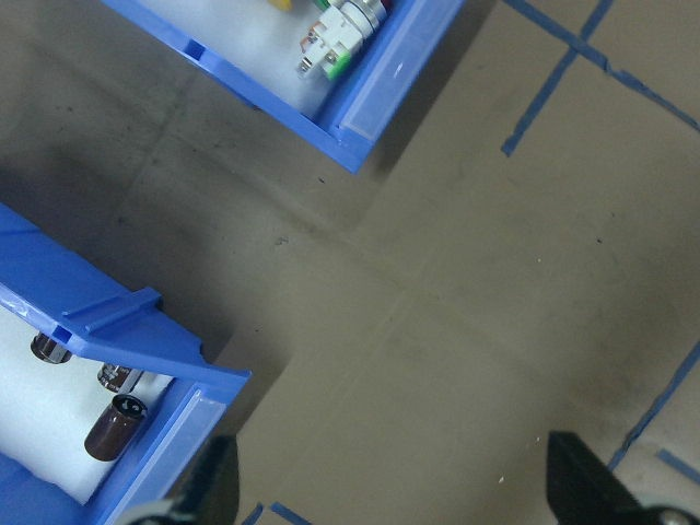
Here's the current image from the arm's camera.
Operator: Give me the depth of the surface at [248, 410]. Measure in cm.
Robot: 45.3 cm
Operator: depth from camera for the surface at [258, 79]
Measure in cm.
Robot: 39.5 cm
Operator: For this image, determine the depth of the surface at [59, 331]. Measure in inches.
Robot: 12.3 in
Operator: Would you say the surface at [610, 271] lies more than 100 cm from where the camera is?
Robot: No
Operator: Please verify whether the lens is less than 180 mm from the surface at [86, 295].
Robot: No
